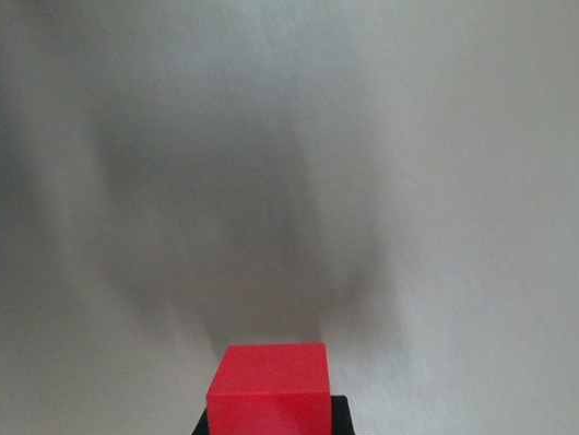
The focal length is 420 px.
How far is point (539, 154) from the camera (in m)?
0.190
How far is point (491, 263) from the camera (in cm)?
19.3
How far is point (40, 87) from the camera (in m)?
0.195
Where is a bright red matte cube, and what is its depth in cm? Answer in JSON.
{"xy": [268, 398], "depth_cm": 11.7}
